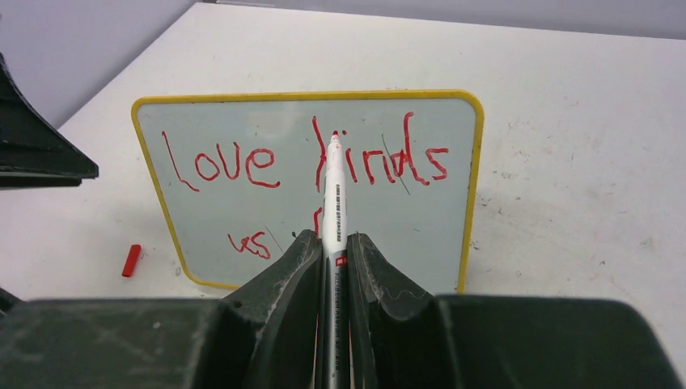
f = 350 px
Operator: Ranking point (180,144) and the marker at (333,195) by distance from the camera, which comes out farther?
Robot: point (180,144)
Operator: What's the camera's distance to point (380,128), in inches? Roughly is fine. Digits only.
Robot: 10
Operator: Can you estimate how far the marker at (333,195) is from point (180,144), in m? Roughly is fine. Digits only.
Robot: 0.22
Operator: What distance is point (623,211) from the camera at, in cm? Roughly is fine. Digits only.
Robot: 39
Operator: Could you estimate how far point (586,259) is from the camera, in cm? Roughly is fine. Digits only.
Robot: 36
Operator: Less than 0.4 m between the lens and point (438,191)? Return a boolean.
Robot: True
